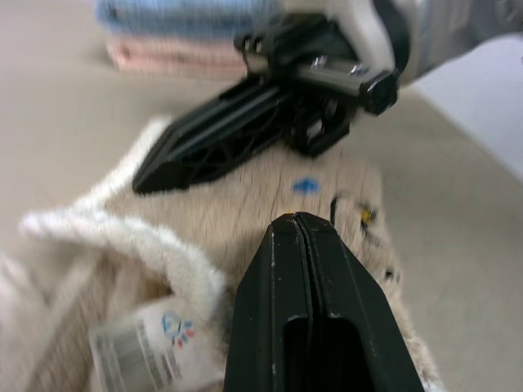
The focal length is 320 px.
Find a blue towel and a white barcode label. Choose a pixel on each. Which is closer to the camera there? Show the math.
Blue towel: pixel (193, 20), depth ≈ 26.2 cm
White barcode label: pixel (153, 350), depth ≈ 8.5 cm
Depths: 8.5 < 26.2
Closer to the camera: white barcode label
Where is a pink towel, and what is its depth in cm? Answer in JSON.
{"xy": [158, 56], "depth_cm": 29.5}
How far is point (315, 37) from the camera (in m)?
0.130
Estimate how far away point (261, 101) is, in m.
0.133
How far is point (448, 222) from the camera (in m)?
0.161
